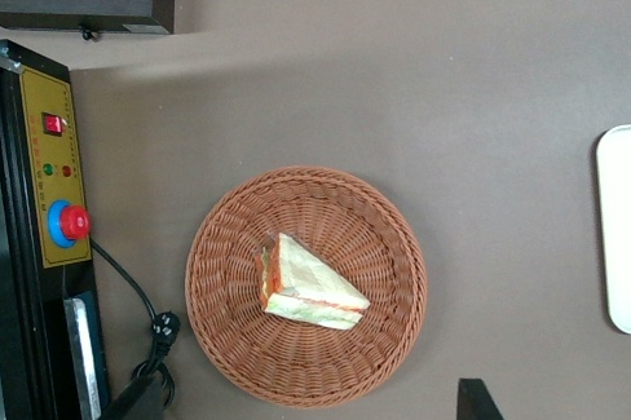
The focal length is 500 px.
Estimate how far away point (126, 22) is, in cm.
61.1
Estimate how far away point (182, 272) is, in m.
0.664
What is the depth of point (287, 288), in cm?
52.6
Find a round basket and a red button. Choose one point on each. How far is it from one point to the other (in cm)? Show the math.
Round basket: at (232, 348), depth ≈ 63.2 cm
Red button: at (69, 221), depth ≈ 58.5 cm
Gap in the image plane ≈ 24.1 cm
Depth gap = 63.2 − 58.5 = 4.7 cm
Straight-line distance = √(gap in the image plane² + depth gap²) = √(24.1² + 4.7²) = 24.6 cm
